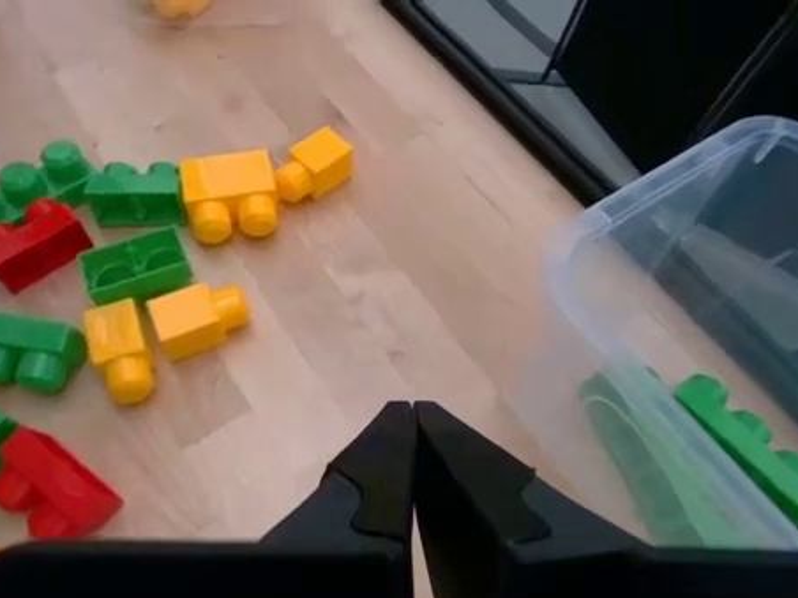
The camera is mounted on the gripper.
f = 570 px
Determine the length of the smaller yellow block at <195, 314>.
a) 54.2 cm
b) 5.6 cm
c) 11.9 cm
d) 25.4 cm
b

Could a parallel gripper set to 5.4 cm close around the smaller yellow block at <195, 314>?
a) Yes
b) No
a

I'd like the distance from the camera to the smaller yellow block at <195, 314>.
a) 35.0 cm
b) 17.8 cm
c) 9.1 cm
a

